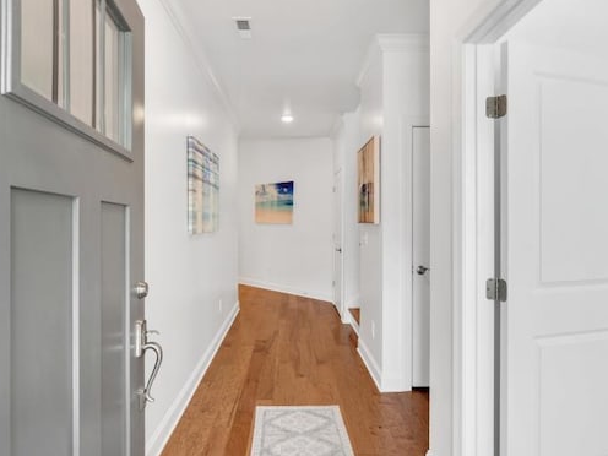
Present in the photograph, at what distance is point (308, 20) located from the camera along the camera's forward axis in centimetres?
264

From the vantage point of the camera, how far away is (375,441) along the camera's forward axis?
230cm

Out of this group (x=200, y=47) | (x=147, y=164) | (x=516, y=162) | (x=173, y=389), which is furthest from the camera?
(x=200, y=47)

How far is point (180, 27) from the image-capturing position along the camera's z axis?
2505mm

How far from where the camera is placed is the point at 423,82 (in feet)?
9.84

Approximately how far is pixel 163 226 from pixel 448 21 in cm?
173

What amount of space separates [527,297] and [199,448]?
181 centimetres

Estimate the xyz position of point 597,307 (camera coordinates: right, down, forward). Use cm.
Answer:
(118, 32, 166)

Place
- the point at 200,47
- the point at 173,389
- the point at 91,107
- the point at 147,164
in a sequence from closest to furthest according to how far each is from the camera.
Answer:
the point at 91,107 → the point at 147,164 → the point at 173,389 → the point at 200,47

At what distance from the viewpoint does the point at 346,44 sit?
9.98ft

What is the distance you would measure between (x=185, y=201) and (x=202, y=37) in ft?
4.04

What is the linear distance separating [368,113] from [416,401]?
93.4 inches

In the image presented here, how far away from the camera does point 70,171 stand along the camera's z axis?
64 cm

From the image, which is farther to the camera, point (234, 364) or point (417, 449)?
point (234, 364)

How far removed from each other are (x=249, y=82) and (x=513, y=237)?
3.08m

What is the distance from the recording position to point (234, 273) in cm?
514

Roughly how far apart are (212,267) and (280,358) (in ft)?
3.36

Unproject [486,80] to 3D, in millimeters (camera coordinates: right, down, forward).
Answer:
(701, -572, 1561)

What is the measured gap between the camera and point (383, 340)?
3035 mm

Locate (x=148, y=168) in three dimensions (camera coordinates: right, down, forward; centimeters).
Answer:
(-79, -30, 200)

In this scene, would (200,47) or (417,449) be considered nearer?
(417,449)

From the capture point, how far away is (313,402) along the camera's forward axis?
2.75 meters
